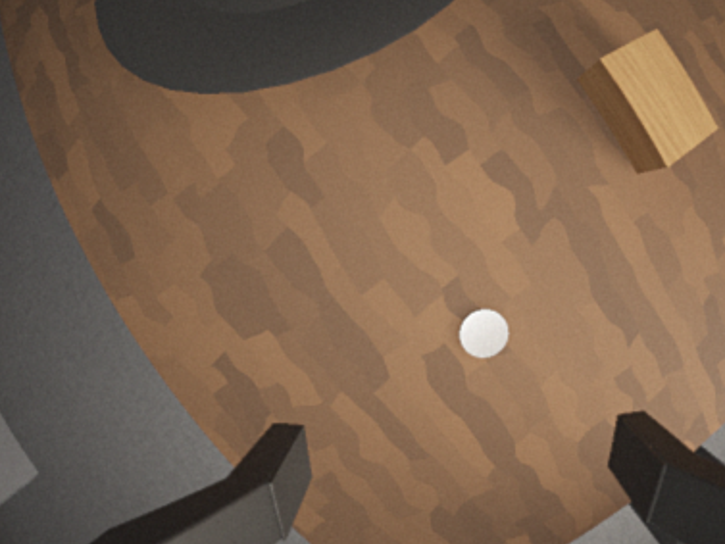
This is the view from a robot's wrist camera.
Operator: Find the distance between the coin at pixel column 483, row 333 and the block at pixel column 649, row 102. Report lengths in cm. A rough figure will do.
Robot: roughly 15 cm
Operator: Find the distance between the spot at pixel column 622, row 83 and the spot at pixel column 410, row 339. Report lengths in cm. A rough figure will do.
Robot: roughly 17 cm
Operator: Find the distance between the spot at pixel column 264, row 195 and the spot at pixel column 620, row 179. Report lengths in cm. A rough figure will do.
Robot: roughly 19 cm
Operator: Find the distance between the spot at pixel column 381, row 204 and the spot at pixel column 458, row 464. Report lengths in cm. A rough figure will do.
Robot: roughly 15 cm
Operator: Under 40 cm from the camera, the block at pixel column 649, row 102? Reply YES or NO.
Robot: YES
